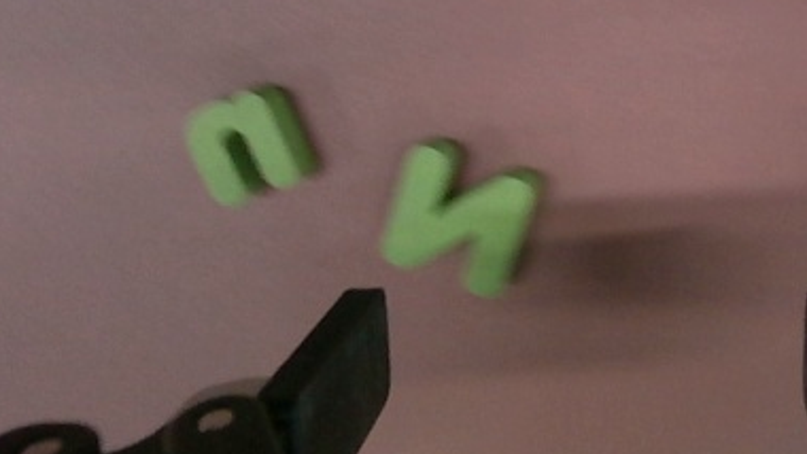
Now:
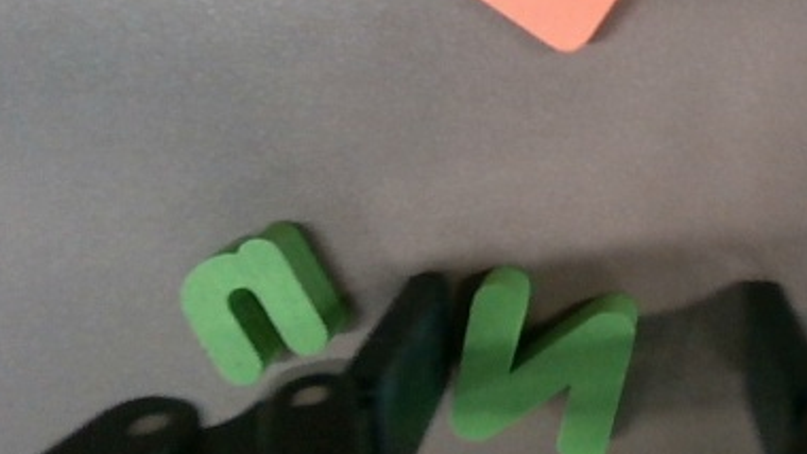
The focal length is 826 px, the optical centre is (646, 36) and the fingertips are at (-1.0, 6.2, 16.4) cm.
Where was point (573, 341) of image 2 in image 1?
[484, 199]
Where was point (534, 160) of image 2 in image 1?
[468, 55]
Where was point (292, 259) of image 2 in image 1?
[275, 114]
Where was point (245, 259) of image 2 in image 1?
[238, 109]
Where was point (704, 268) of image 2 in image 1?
[594, 154]
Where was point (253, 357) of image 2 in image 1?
[239, 186]
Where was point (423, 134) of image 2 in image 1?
[384, 26]
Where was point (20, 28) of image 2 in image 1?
out of view
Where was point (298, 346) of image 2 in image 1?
[274, 181]
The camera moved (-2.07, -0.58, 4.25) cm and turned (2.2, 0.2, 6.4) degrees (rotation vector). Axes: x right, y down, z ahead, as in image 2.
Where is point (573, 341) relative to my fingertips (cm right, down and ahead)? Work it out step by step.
Match in image 1: (484, 199)
Lens distortion: small
Corrected for the turn = (484, 199) rotated by (-2.2, -0.2, -6.4) degrees = (501, 250)
Parallax in y = 250 - 341 = -91 px
Pixels from centre = 250 - 36 = 214 px
Depth = (focal length × move down - pixels from centre × move ahead) / parallax = (826 × (-0.58) - 214 × 4.25) / (-91) = (-479.08 - 909.5) / (-91) = -1388.58 / (-91) = 15.3 cm
Right of the camera = (x - centre x) × depth / focal length = (573 - 646) × 15.3 / 826 = -1.4 cm
Down from the camera = (y - centre y) × depth / focal length = (341 - 36) × 15.3 / 826 = 5.6 cm
Offset = (right, down, depth) - fingertips = (-1.4, 5.6, 15.3) - (-1.0, 6.2, 16.4) = (-0.4, -0.6, -1.1) cm
Would closing now pinch that exact spot? yes
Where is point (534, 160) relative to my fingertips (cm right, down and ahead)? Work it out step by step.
Match in image 1: (468, 55)
Lens distortion: small
Corrected for the turn = (468, 55) rotated by (-2.2, -0.2, -6.4) degrees = (470, 107)
Parallax in x = 470 - 534 = -64 px
Pixels from centre = 470 - 646 = -176 px
Depth = (focal length × move right - pixels from centre × move ahead) / parallax = (826 × (-2.07) - (-176) × 4.25) / (-64) = (-1709.82 - (-748)) / (-64) = -961.82 / (-64) = 15.0 cm
Right of the camera = (x - centre x) × depth / focal length = (534 - 646) × 15.0 / 826 = -2.0 cm
Down from the camera = (y - centre y) × depth / focal length = (160 - 36) × 15.0 / 826 = 2.3 cm
Offset = (right, down, depth) - fingertips = (-2.0, 2.3, 15.0) - (-1.0, 6.2, 16.4) = (-1.0, -3.9, -1.4) cm
Would closing now pinch that exact spot? no
